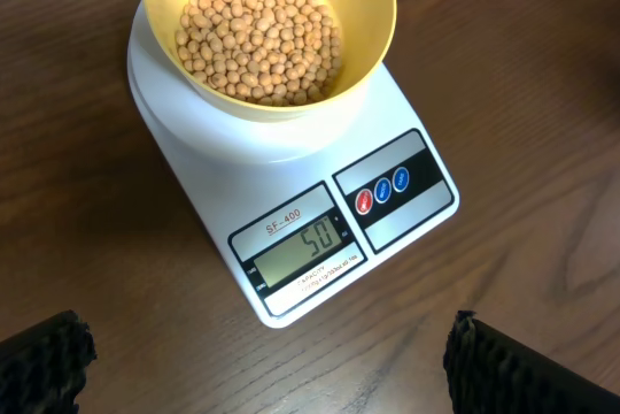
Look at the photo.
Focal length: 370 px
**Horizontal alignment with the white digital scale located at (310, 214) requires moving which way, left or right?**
right

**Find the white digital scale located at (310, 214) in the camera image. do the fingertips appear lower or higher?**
lower

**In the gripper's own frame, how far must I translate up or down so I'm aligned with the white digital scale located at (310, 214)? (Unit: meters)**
down by 0.029

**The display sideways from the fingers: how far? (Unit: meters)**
right by 0.003

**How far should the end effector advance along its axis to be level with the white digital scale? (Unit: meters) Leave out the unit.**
0.126

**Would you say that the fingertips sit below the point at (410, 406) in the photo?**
no

